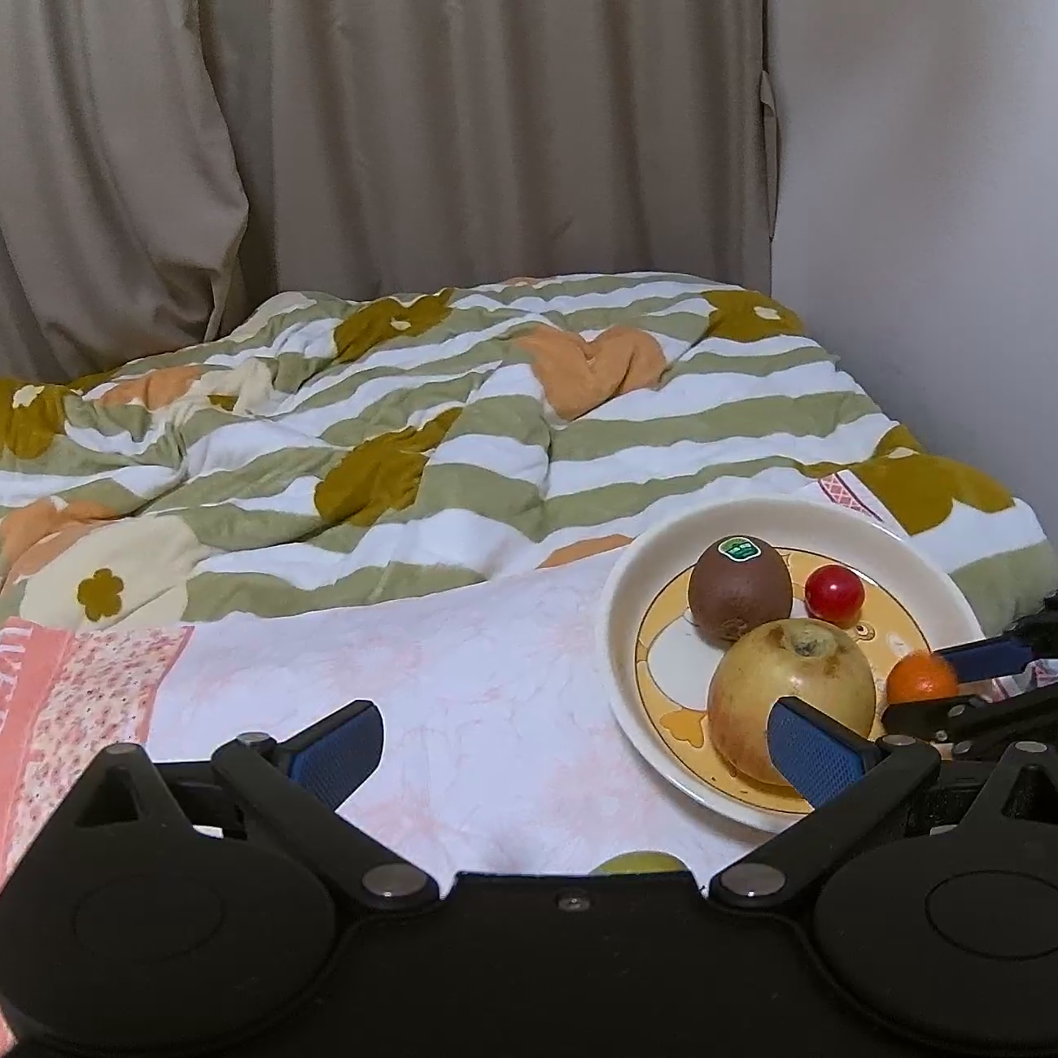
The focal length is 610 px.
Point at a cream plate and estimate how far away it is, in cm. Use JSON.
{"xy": [631, 587], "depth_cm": 30.5}
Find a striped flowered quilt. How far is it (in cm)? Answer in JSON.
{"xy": [412, 432], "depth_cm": 76.8}
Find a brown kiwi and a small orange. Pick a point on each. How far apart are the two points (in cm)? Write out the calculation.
Brown kiwi: pixel (739, 580), depth ≈ 28.1 cm
Small orange: pixel (920, 678), depth ≈ 23.0 cm
Difference in the image plane ≈ 8.3 cm
Depth difference = 28.1 − 23.0 = 5.1 cm
Distance = √(difference in the image plane² + depth difference²) = √(8.3² + 5.1²) = 9.7 cm
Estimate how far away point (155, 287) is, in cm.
95.4
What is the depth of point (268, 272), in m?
1.077
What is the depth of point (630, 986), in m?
0.047
